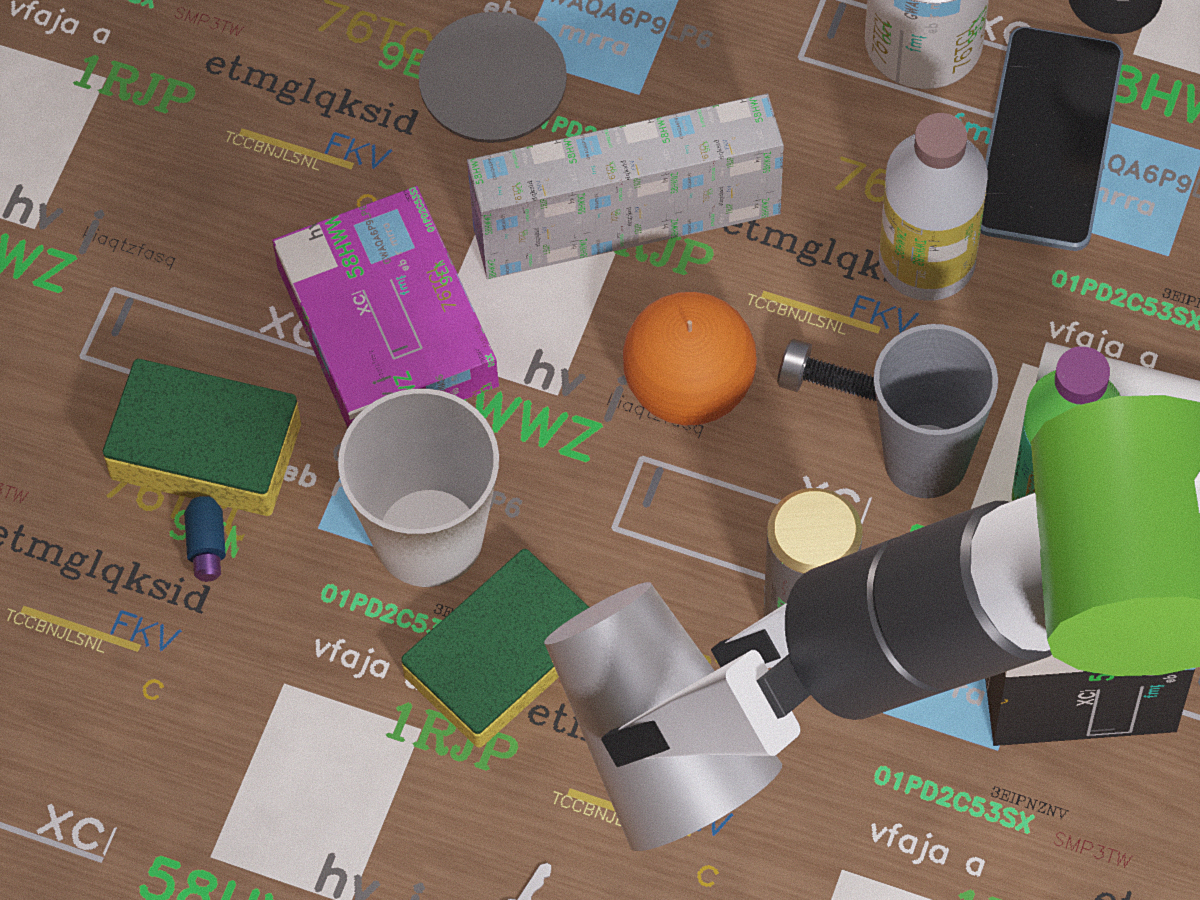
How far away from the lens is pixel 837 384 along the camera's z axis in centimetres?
250.5

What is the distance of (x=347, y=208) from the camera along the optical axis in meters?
2.584

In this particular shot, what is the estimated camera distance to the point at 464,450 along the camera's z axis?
2.444 m

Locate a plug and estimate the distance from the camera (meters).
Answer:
(205, 537), 2.465 meters

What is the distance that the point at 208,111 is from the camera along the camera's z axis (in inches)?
102.97

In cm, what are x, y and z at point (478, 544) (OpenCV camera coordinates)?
(-7.1, 5.5, 245.3)

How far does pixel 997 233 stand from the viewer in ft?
8.402

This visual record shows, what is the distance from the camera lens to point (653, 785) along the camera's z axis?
79.79 inches

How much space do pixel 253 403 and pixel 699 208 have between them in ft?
0.973

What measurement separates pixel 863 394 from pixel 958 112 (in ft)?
0.695

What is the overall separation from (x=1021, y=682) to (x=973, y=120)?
426mm

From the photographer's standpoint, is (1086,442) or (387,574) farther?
(387,574)

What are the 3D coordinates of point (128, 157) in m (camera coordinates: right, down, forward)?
(-0.292, -0.181, 2.602)

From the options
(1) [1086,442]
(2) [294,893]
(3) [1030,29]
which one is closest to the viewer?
(1) [1086,442]

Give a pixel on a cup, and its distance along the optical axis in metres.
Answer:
(627, 682), 2.023 metres

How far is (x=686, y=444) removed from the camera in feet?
8.237

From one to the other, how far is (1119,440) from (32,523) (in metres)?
0.886

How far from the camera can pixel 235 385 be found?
2.491m

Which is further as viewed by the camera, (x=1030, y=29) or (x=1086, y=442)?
(x=1030, y=29)
